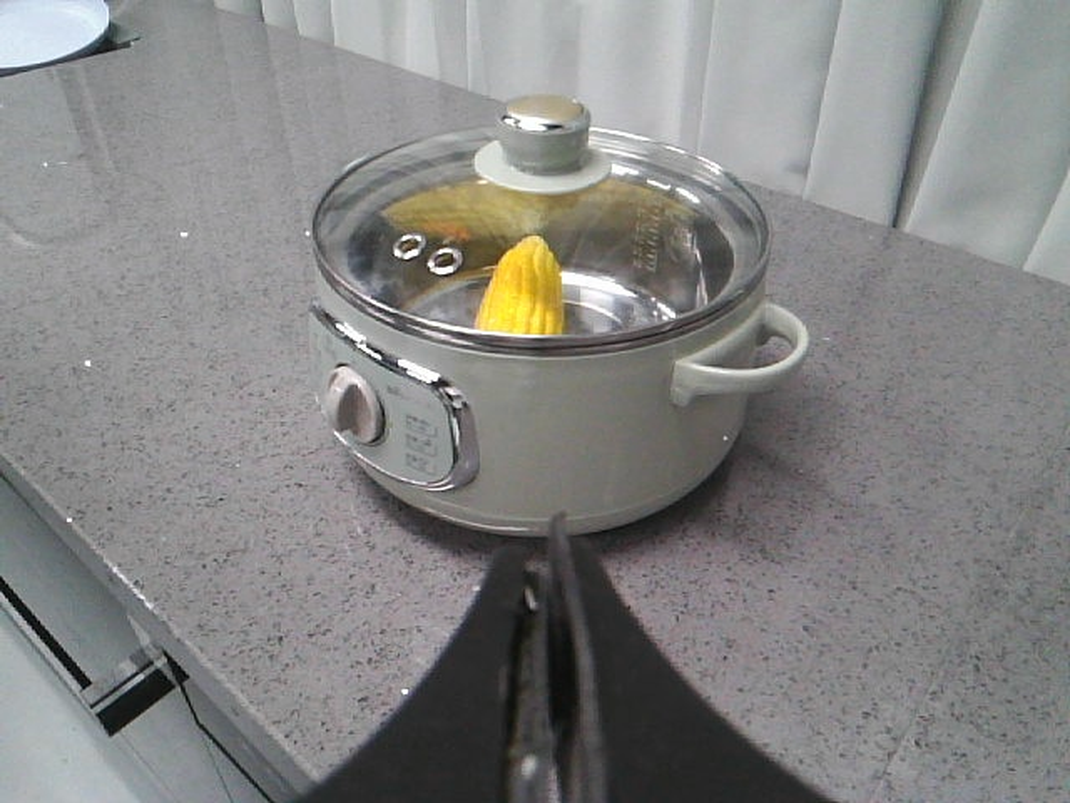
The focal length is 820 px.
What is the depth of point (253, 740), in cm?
36.9
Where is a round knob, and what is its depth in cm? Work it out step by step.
Location: (351, 400)
Endpoints: (333, 369), (370, 443)
Span in the image = sqrt((370 - 333)^2 + (443 - 369)^2) = 83 px
Actual span ≈ 3.9 cm
Distance = focal length * actual span / span in the image = 820 * 3.9 / 83 = 38.5 cm
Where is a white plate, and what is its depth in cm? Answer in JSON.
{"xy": [42, 32], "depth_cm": 108.2}
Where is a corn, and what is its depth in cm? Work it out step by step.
Location: (522, 300)
Endpoints: (489, 285), (560, 285)
Span in the image = 560 - 489 = 71 px
Actual span ≈ 4.2 cm
Distance = focal length * actual span / span in the image = 820 * 4.2 / 71 = 48.5 cm
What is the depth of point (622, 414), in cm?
36.7
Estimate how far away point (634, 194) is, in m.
0.501
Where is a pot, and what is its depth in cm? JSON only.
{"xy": [499, 430], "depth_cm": 36.6}
